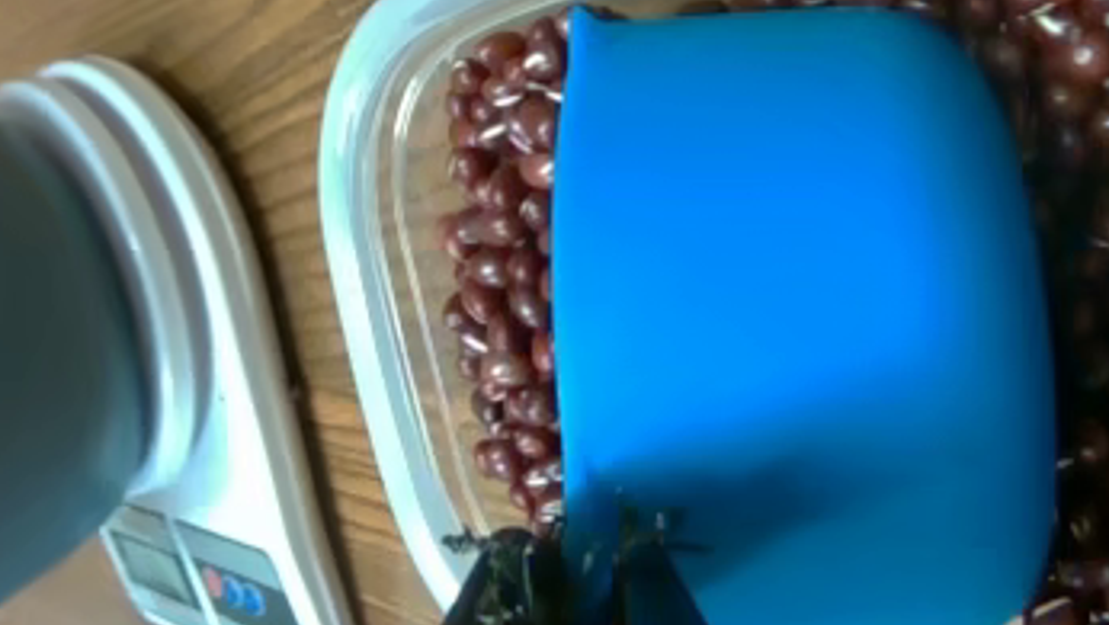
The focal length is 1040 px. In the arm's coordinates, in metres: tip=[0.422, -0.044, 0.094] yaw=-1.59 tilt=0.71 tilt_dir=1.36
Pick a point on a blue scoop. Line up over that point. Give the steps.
Blue scoop: pixel (809, 373)
Spot straight below the gripper: (680, 530)
Offset right in the image ≈ 0.008 m
Offset up in the image ≈ 0.016 m
Image right, in the arm's axes = (cos(yaw), sin(yaw)) = (cos(-1.59), sin(-1.59)) = (-0.019, -1.000)
Image up, in the arm's axes = (-sin(yaw), cos(yaw)) = (1.000, -0.019)
Move = offset right × image right + offset up × image up = 0.008 × (-0.019, -1.000) + 0.016 × (1.000, -0.019) = (0.016, -0.008) m
Target = tip + move = (0.422, -0.044) + (0.016, -0.008) = (0.438, -0.052) m
Distance to move = √(0.016² + (-0.008)²) = 0.018 m
Lined up before moving (within 0.02 m)? 0.018 < 0.02, so yes
